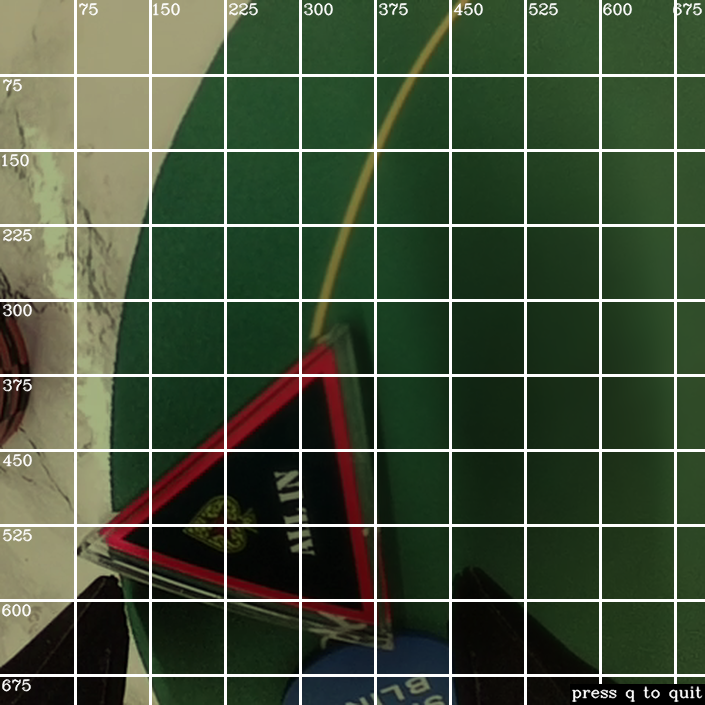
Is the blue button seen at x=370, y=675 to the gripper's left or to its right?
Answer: right
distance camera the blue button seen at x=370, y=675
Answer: ~10.0 centimeters
